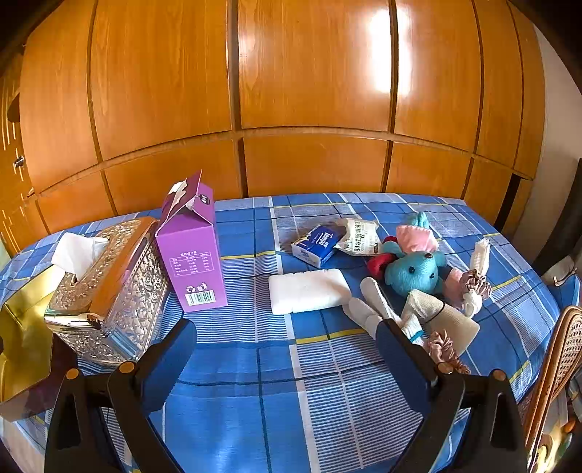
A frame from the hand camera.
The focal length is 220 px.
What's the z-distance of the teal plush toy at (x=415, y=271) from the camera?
24.7 cm
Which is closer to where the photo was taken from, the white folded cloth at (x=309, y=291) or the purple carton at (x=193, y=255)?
The purple carton
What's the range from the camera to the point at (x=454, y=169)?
55.4 cm
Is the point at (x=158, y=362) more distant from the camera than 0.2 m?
No
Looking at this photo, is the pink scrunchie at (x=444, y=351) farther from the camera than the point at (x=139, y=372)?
Yes
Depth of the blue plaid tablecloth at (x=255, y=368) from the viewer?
20.4 cm
